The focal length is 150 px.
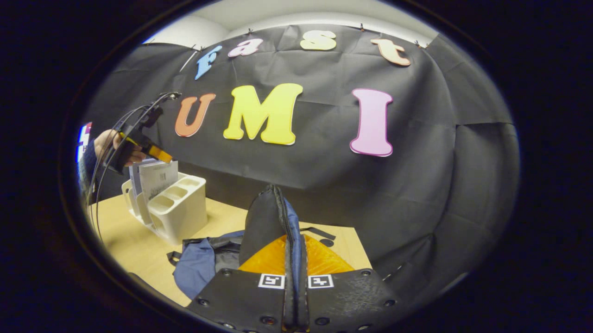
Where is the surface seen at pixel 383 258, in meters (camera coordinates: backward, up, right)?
(-0.551, -0.436, 0.443)

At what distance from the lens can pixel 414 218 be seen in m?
0.474

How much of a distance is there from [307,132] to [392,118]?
0.336m

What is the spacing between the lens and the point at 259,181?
2.010 ft

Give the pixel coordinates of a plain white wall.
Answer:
[278,21]

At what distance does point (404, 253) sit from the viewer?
0.512 metres

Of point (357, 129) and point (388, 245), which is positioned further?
point (388, 245)

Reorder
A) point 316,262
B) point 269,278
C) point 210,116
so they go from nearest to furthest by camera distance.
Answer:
point 269,278 → point 316,262 → point 210,116

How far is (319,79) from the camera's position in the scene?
1.631ft

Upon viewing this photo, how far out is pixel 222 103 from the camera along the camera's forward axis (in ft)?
2.039

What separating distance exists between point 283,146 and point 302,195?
0.753ft

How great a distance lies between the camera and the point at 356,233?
1.900ft

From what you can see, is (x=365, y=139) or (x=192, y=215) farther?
(x=365, y=139)

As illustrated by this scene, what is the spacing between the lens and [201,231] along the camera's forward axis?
438mm

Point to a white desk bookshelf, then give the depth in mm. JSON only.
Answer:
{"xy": [178, 210], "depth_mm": 323}

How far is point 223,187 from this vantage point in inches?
26.49

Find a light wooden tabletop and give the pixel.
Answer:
(134,240)

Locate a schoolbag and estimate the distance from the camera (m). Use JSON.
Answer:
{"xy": [204, 259], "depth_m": 0.293}

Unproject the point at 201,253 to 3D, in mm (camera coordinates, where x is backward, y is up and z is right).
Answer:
(-310, -226, -249)

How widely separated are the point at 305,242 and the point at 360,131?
492 mm

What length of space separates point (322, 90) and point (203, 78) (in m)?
0.766
